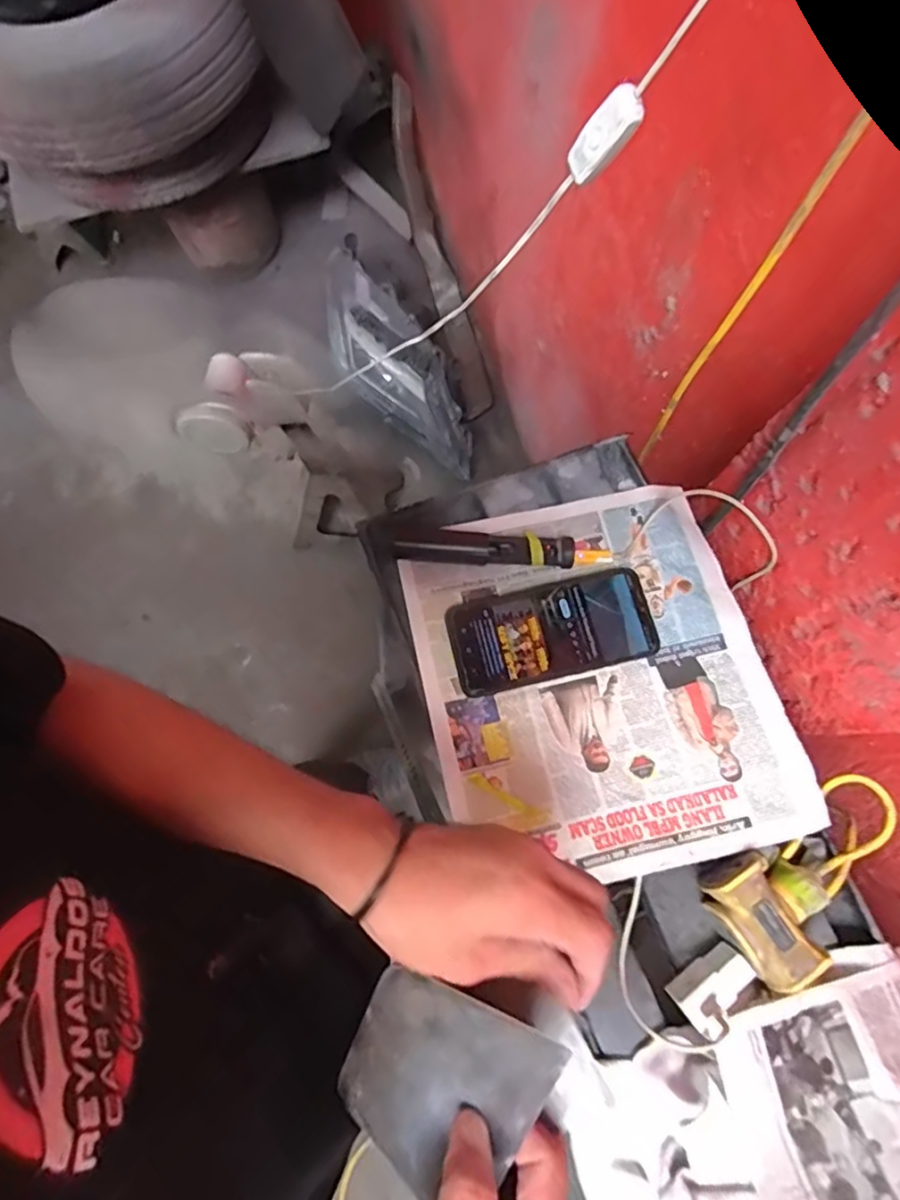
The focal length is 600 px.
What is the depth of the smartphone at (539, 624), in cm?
51.5
